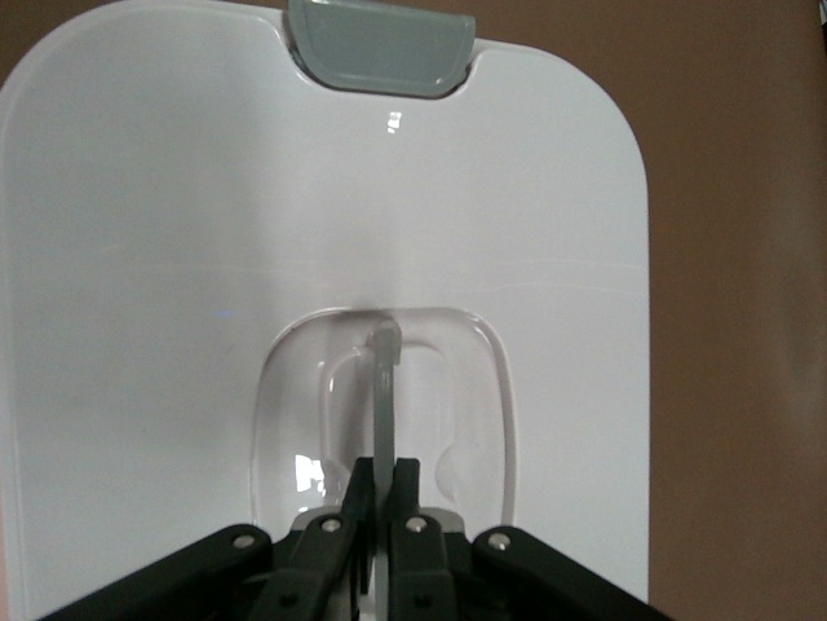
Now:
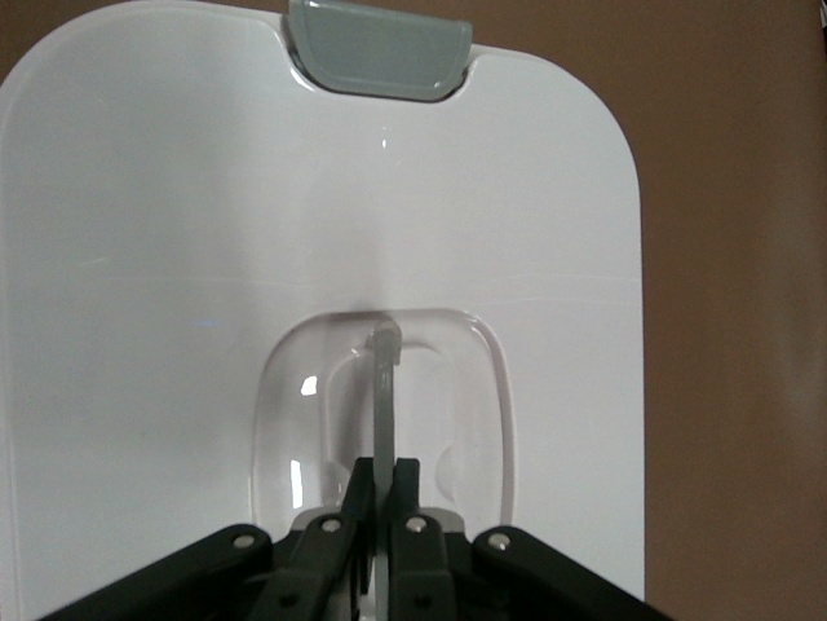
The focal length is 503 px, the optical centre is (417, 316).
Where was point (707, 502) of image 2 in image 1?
[701, 502]
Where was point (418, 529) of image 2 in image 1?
on the gripper
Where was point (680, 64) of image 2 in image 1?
[687, 57]
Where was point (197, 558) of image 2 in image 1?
on the gripper
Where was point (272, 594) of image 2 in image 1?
on the gripper
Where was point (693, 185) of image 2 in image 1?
[697, 182]
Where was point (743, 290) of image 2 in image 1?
[746, 289]
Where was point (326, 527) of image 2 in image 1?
on the gripper
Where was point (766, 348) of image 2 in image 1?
[768, 349]
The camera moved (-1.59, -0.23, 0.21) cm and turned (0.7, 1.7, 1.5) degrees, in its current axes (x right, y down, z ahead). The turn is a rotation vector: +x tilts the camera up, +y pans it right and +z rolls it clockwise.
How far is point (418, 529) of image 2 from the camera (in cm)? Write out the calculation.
In image 1: it moves with the camera, so can't triangulate
Estimated depth ≈ 11.6 cm
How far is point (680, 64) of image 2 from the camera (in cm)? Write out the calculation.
In image 1: (687, 57)
Lens distortion: small
Without the rotation = (687, 57) rotated by (-0.7, -1.7, -1.5) degrees = (660, 62)
Shift in x = 660 - 680 = -20 px
Pixels from centre = 660 - 417 = 243 px
Depth = (focal length * move right - pixels from centre * move ahead) / shift = (503 * (-1.59) - 243 * 0.21) / (-20) = (-799.77 - 51.03) / (-20) = -850.8 / (-20) = 42.5 cm
